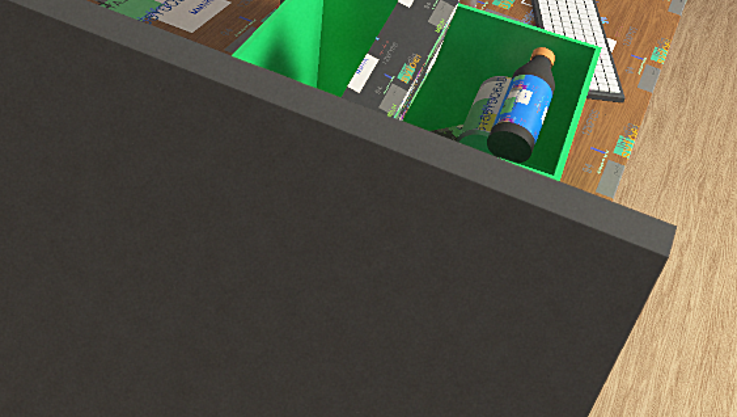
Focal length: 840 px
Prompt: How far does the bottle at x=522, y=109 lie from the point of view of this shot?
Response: approximately 0.99 metres

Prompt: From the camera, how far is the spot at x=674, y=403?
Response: approximately 1.85 metres

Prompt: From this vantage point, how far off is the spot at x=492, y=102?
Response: approximately 1.06 metres

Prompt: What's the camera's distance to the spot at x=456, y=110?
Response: approximately 1.24 metres

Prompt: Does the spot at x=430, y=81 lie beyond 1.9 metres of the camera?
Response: no

